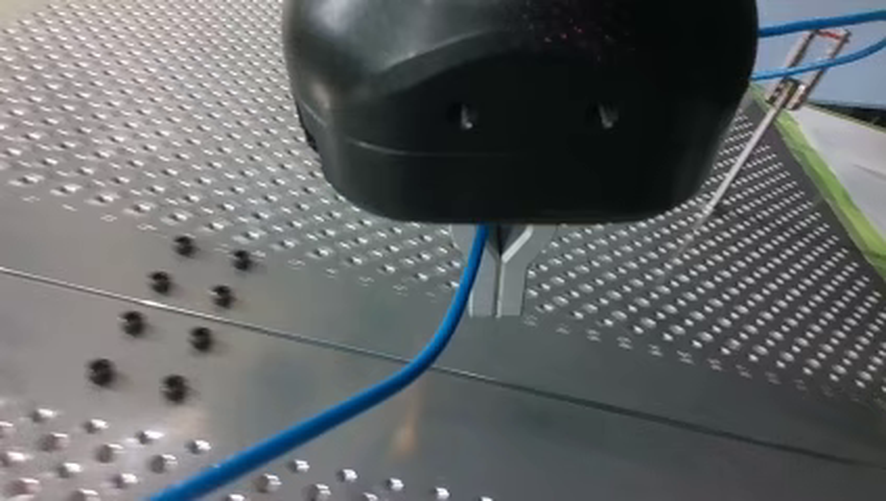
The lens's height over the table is 23.2 cm.
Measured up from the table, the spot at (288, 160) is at 0.0 cm.
